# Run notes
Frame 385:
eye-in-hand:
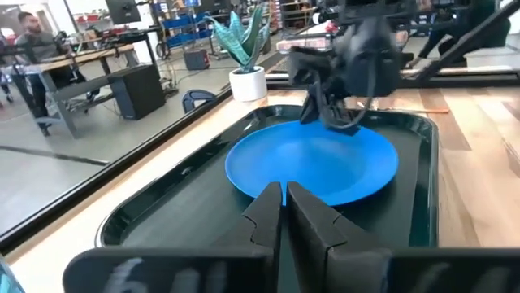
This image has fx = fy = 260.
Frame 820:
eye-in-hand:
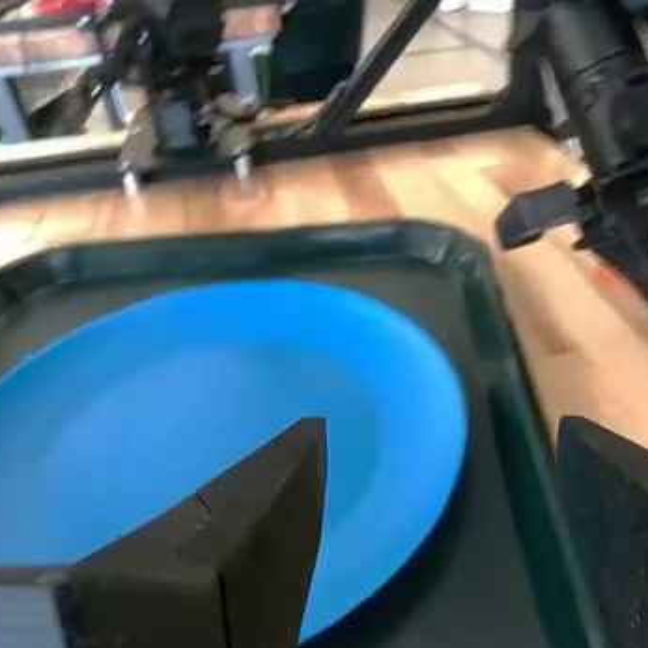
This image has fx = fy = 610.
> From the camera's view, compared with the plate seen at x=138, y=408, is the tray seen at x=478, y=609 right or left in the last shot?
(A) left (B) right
(B)
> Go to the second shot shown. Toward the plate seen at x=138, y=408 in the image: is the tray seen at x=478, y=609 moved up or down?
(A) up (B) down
(A)
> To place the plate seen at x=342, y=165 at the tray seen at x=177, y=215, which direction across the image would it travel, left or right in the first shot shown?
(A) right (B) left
(B)
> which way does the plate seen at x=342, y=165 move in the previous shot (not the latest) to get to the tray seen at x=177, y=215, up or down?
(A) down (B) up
(A)
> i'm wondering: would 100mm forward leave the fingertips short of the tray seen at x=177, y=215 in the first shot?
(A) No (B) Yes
(B)
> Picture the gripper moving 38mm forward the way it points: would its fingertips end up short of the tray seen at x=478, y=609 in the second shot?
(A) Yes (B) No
(A)
